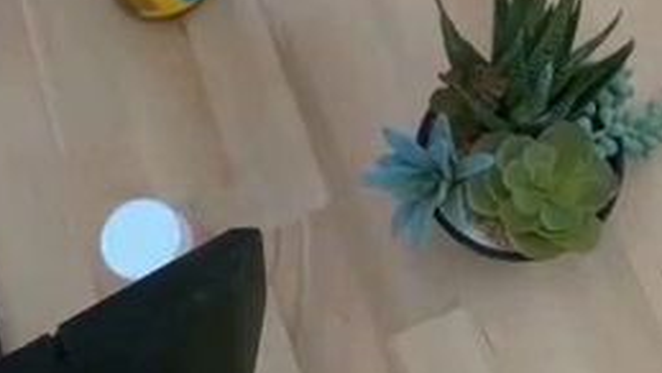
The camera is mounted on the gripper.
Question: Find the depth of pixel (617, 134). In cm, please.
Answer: 39.5 cm

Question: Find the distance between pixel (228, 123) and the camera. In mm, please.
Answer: 497 mm

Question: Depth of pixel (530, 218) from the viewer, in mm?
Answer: 375 mm

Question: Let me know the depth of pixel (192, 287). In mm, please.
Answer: 89 mm

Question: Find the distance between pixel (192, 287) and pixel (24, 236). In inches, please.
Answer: 17.4 in

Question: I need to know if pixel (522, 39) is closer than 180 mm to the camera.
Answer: No

